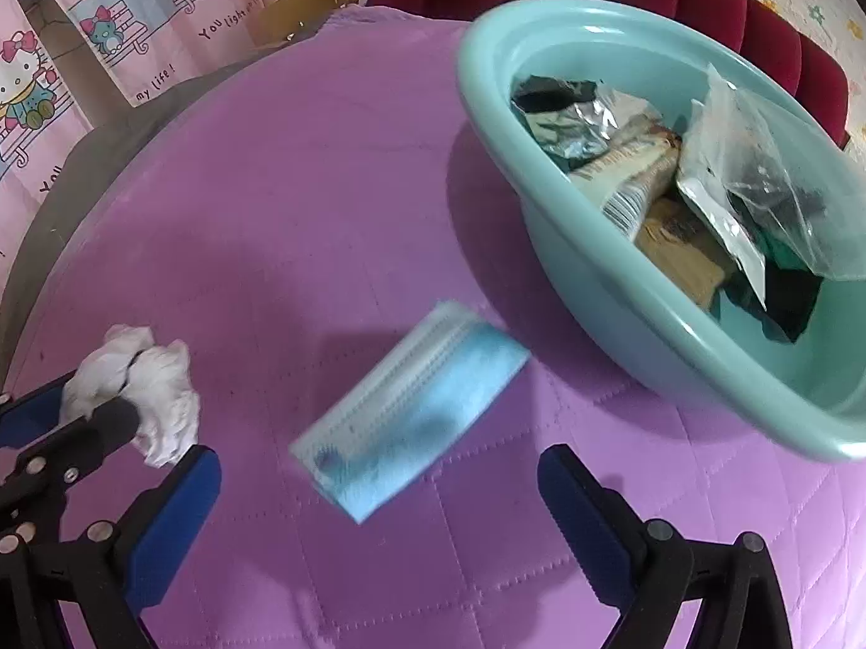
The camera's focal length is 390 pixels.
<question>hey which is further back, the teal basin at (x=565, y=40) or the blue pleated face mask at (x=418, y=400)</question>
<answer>the teal basin</answer>
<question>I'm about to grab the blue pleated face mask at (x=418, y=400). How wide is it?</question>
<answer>4 cm</answer>
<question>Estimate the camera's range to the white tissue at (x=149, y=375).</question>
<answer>13 cm</answer>
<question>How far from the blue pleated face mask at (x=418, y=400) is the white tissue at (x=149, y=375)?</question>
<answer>10 cm</answer>
